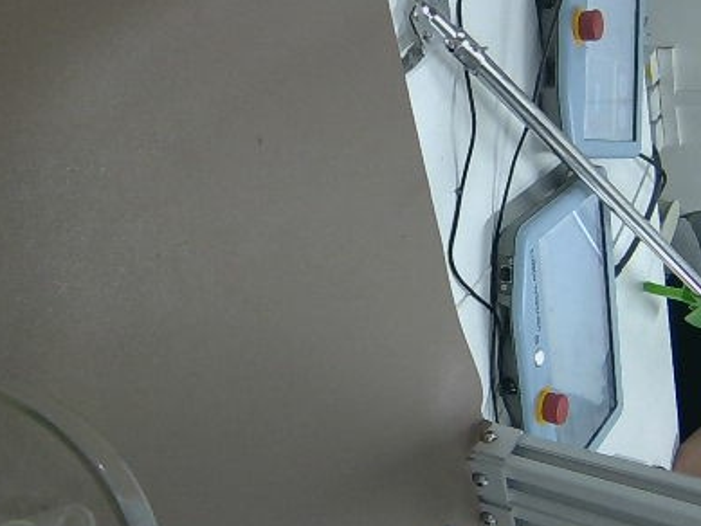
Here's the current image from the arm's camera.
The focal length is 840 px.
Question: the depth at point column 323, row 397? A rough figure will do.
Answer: About 0.39 m

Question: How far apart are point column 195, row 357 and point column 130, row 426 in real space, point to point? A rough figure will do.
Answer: About 0.04 m

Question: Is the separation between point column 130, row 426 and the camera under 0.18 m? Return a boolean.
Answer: False

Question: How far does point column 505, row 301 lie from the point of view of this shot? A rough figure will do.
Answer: About 0.75 m

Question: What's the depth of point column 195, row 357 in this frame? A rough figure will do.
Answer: About 0.32 m

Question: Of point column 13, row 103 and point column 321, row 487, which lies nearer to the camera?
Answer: Point column 13, row 103

